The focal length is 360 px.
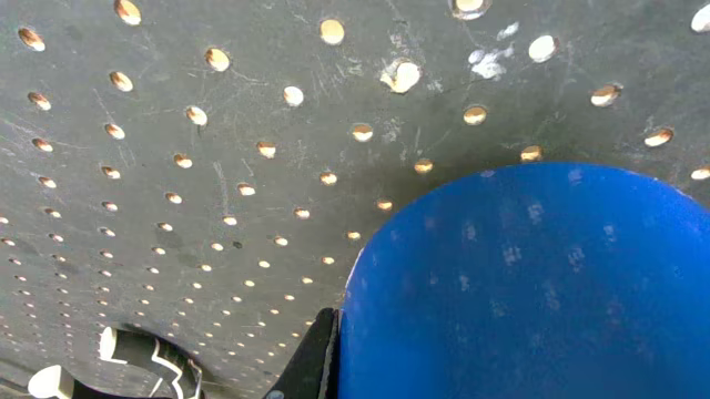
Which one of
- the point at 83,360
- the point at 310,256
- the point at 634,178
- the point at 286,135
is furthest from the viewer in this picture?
the point at 83,360

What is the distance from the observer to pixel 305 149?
0.092 metres

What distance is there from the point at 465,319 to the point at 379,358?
1.6 cm

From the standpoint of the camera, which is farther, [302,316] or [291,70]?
[302,316]

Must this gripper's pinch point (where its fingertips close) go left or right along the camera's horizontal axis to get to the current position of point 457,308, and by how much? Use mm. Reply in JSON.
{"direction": "right", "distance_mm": 16}

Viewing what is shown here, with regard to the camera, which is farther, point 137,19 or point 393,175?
point 393,175

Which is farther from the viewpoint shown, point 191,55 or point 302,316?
point 302,316

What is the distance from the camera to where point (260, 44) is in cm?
7.3

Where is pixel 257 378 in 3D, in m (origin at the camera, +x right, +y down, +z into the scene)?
(-0.067, 0.124, 0.255)

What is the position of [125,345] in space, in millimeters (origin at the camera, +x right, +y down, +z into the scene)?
(-119, 75, 189)

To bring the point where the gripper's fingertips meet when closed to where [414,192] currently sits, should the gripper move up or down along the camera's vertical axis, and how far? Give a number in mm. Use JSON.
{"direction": "up", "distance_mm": 33}

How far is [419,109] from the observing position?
0.261 ft

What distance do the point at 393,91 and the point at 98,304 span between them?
0.619 feet

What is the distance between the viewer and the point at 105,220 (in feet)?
0.411

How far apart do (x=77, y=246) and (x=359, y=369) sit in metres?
0.134

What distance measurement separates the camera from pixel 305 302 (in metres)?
0.158

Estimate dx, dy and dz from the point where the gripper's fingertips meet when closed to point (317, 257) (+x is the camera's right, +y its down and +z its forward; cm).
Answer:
(-1.3, -1.1, 3.0)

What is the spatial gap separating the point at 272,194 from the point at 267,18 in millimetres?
51

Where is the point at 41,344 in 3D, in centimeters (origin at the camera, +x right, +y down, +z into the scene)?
(-20.8, 9.5, 24.2)

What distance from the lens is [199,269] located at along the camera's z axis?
147 mm

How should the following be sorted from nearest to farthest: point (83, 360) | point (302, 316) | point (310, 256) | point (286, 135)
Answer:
point (286, 135)
point (310, 256)
point (302, 316)
point (83, 360)

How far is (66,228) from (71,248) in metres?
0.015

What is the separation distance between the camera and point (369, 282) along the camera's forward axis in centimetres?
7.5

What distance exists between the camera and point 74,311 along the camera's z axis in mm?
195

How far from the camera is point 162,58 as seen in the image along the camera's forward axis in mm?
77

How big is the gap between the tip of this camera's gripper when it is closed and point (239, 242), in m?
0.052

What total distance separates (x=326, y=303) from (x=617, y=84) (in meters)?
0.125
